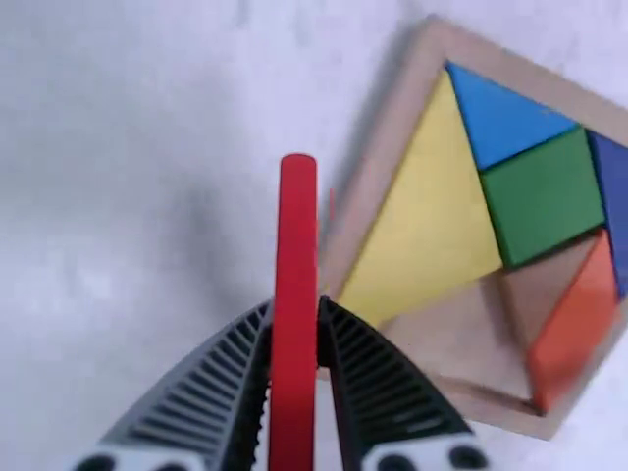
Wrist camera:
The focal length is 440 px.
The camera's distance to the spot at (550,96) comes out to six inches.
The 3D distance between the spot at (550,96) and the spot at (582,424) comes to six inches.
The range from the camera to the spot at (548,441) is eight inches.
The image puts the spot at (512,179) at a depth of six inches.
